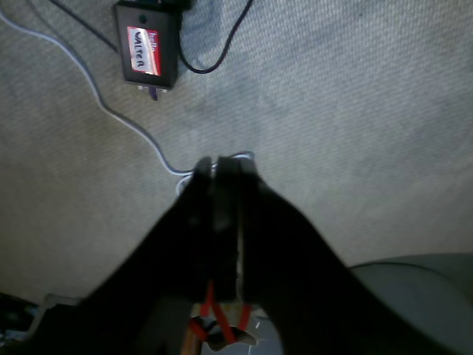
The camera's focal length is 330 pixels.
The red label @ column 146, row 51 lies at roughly 56.3 cm from the camera.
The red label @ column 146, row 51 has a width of 5.4 cm.
